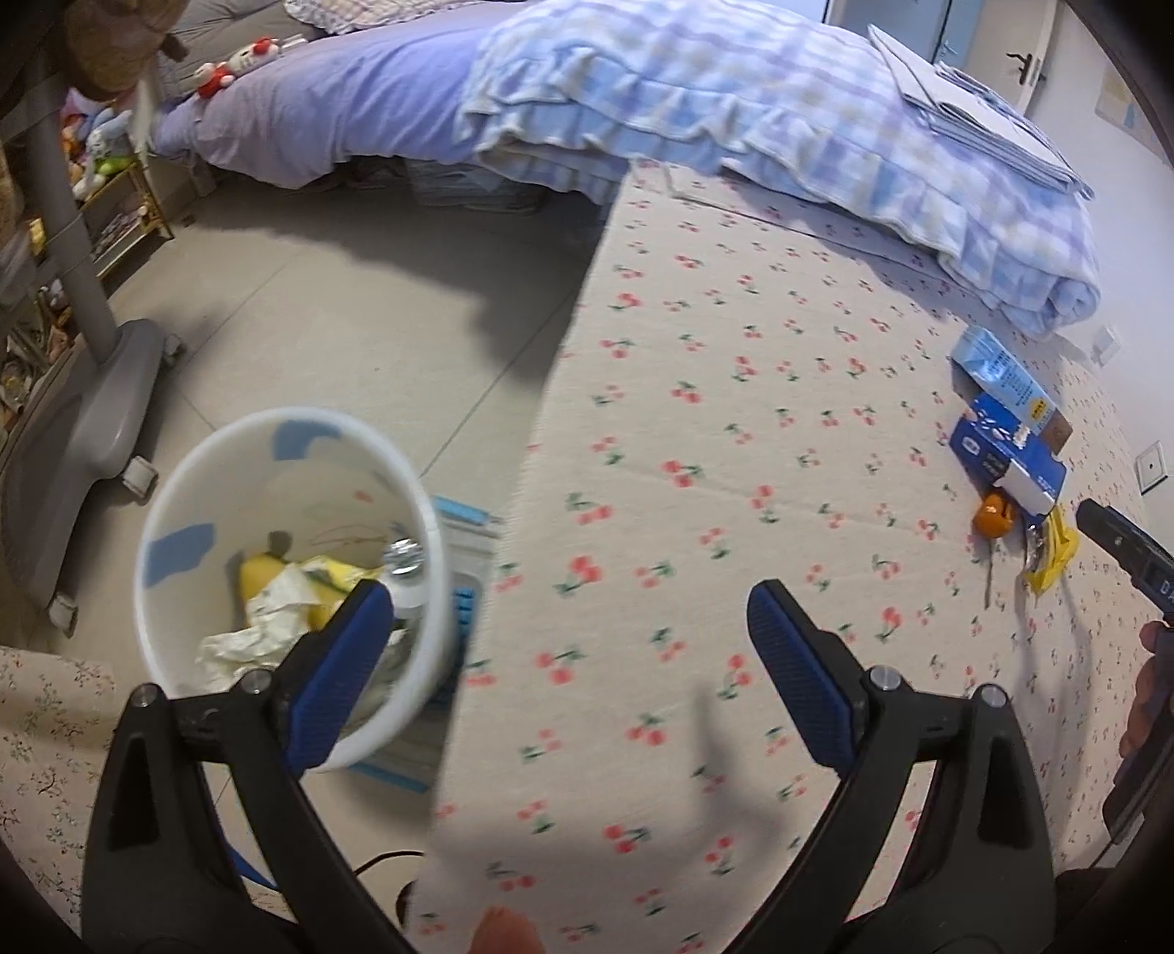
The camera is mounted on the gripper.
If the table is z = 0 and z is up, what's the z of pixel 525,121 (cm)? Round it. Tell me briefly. Its height is 2 centimeters.
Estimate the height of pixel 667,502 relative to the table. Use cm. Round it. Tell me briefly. Its height is 0 centimeters.
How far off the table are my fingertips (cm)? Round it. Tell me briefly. The tips are 4 centimeters up.
